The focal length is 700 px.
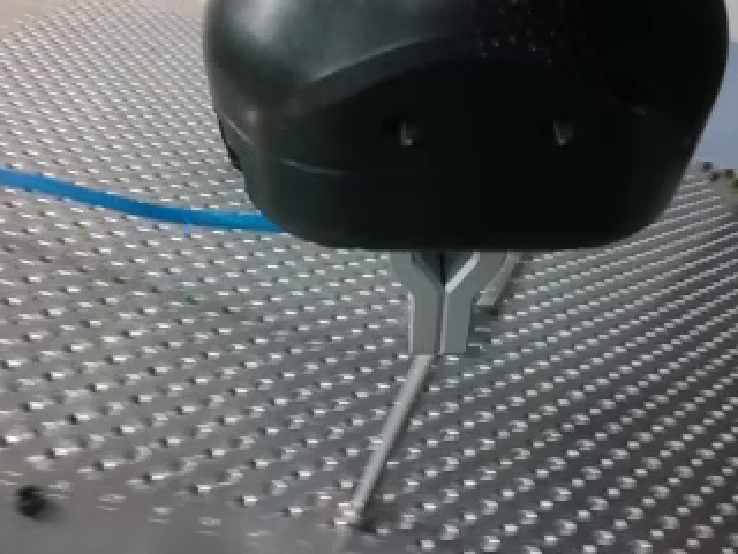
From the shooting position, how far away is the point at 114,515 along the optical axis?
0.900 ft

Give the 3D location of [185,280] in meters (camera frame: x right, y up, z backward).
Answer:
(-0.104, -0.002, -0.403)

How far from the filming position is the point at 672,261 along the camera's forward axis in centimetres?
61.3

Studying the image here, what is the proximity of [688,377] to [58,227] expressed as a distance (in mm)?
410

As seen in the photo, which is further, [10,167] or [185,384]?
[10,167]

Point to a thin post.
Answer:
(386, 439)

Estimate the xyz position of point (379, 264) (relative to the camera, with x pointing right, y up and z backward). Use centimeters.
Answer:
(0.7, 0.9, -47.3)

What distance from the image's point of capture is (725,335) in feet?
1.741

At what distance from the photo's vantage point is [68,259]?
389mm

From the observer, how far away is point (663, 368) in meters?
0.470

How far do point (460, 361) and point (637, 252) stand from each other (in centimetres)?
27.4

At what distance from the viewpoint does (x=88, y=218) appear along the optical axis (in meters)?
0.424

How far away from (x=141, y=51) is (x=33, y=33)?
89 mm

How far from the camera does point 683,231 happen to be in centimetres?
67.7

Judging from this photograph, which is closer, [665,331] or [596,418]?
[596,418]

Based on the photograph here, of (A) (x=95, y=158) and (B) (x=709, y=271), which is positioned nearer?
(A) (x=95, y=158)

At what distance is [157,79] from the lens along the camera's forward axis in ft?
2.013

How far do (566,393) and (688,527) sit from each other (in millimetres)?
96
